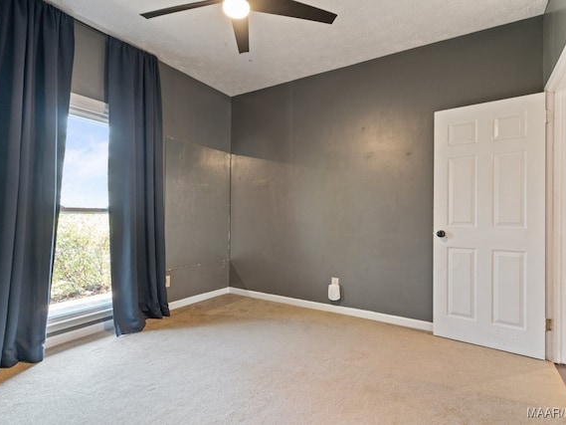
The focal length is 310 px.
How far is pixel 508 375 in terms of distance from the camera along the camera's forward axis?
2.22 meters

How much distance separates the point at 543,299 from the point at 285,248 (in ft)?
8.12

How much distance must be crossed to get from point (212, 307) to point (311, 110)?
103 inches

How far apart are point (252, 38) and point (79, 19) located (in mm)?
1507

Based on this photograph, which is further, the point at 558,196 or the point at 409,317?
the point at 409,317

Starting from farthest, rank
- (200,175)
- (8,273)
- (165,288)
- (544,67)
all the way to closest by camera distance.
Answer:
1. (200,175)
2. (165,288)
3. (544,67)
4. (8,273)

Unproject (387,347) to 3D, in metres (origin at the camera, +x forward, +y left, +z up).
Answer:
(2.64, -0.87, -1.13)

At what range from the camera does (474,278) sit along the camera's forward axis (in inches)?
109

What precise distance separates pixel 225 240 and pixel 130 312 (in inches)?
65.8

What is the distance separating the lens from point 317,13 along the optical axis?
216 cm

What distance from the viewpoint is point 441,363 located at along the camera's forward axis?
93.5 inches

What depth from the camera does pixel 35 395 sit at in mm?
1845

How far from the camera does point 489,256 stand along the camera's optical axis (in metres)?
2.70

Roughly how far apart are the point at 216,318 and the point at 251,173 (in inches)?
76.2

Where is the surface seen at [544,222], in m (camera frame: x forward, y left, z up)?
(2.49, -2.02, -0.08)

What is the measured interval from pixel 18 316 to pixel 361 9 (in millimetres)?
3527

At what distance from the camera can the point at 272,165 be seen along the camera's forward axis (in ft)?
13.4

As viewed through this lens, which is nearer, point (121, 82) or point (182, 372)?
point (182, 372)

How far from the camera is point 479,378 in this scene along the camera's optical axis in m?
2.17

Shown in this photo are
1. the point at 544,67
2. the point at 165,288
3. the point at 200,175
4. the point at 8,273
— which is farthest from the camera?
the point at 200,175

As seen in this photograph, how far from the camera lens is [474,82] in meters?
2.90

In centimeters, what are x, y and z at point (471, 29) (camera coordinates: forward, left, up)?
(285, -168, 163)

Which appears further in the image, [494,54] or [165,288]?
[165,288]
